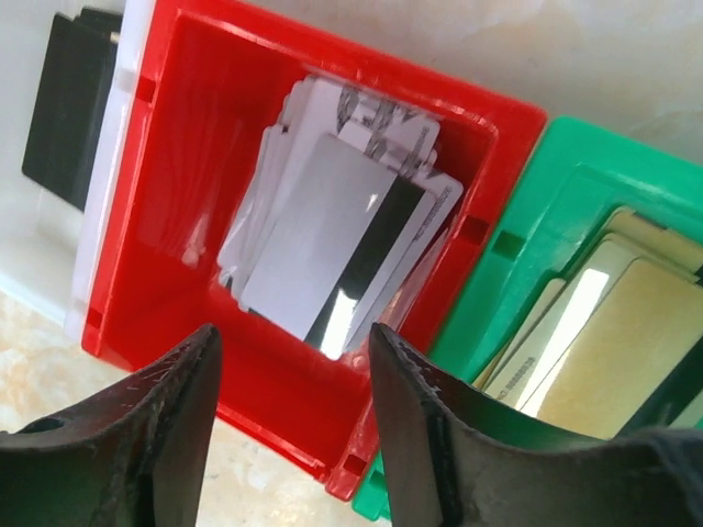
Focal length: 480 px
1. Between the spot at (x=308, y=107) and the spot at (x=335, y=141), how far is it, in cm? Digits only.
1.8
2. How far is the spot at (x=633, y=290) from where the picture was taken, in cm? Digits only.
19.0
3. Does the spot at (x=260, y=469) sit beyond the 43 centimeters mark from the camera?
No.
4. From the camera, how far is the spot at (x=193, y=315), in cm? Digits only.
23.5
